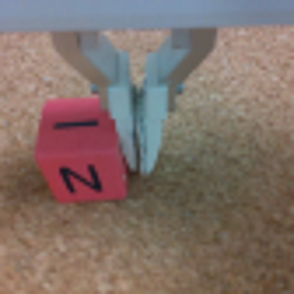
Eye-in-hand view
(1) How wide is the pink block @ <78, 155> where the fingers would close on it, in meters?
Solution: Somewhere near 0.032 meters.
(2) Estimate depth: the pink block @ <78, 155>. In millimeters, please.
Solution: 144 millimeters or so.
